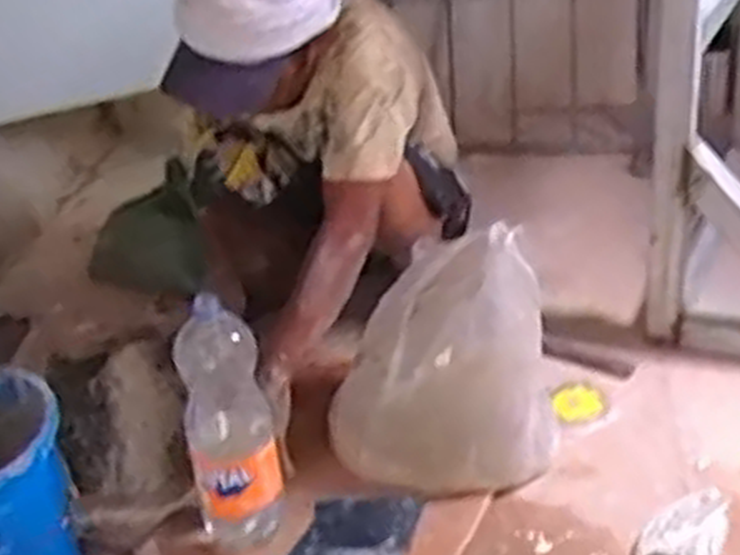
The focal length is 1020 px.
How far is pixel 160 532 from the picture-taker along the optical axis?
52.89 inches

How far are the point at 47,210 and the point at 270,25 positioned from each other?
124.1 centimetres

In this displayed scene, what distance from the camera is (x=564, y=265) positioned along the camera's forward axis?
1920 millimetres

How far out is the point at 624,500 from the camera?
1.340 metres

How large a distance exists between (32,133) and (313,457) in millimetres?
1104

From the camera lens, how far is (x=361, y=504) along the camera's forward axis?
1346mm

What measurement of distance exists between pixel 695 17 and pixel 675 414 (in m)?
0.562

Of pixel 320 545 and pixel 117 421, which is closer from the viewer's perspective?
pixel 320 545

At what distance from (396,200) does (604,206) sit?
0.748m

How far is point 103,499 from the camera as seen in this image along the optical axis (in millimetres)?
1412

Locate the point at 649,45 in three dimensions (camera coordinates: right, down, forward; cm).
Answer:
(64.3, -53.3, 235.9)

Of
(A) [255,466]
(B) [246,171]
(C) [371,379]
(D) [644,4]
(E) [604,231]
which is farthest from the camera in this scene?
(D) [644,4]

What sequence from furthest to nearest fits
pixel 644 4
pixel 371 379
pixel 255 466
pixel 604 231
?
pixel 644 4, pixel 604 231, pixel 371 379, pixel 255 466

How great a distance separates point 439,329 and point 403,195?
22.2 cm

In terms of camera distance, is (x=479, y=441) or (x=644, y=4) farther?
(x=644, y=4)

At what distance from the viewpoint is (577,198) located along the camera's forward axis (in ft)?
6.883

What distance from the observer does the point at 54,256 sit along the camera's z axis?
209.5cm

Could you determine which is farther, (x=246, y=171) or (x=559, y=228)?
(x=559, y=228)

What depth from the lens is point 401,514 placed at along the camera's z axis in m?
1.340

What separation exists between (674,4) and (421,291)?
0.506m

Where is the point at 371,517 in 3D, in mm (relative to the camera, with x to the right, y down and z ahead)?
(2, 316, 1333)

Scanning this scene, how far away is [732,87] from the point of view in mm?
2090

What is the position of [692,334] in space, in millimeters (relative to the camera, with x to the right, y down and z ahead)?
(512, 91, 1611)
